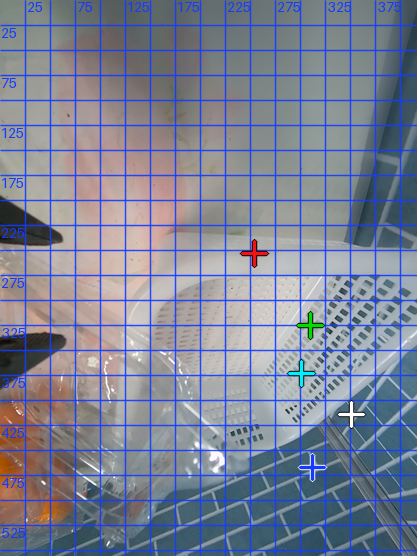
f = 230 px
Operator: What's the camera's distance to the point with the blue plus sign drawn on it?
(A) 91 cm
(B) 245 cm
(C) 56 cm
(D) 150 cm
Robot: C
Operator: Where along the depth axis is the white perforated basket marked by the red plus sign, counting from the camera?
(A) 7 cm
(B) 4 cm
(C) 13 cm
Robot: C
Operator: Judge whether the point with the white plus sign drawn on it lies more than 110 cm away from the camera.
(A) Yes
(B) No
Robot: B
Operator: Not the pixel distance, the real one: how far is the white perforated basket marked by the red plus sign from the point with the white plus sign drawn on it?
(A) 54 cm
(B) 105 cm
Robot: A
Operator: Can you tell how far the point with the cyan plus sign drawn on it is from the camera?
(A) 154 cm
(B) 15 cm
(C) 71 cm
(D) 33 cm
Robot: D
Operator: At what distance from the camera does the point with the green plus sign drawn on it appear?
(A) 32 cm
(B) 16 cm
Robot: A
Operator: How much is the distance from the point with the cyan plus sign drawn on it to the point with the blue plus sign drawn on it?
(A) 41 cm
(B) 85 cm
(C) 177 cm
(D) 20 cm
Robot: A
